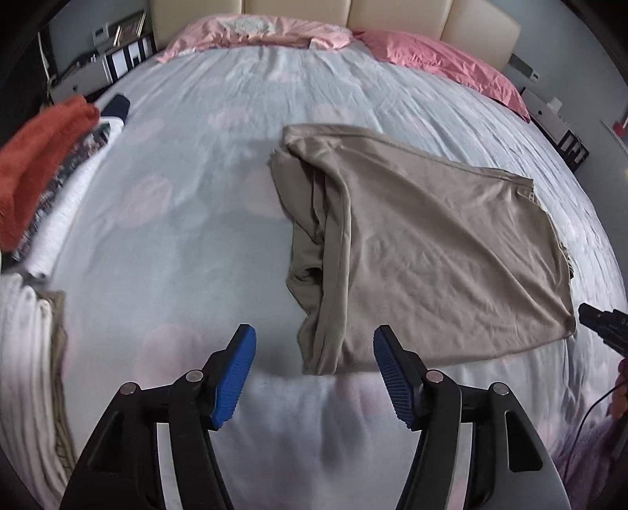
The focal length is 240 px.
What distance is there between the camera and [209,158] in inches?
9.45

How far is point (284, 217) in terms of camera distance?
0.683 ft

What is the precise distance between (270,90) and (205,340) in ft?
1.313

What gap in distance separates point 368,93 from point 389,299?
1.320 ft

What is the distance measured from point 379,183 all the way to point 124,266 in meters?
0.257

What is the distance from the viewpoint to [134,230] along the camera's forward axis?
0.617ft

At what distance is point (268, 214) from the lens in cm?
20.8

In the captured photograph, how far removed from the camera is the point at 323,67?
0.420m

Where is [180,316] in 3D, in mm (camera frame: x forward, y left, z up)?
(159, 101, -38)

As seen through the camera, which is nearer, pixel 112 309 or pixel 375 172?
pixel 112 309

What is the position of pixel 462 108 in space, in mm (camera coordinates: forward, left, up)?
(422, -372, 395)

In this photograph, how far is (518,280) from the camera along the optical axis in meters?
0.198

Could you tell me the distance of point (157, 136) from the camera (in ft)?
0.859

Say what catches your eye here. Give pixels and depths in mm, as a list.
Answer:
- beige garment [432, 255]: 198 mm

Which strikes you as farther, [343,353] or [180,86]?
[180,86]

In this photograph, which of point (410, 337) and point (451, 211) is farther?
point (451, 211)

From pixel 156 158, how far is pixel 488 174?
18.50 inches

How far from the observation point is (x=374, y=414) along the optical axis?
0.468 ft
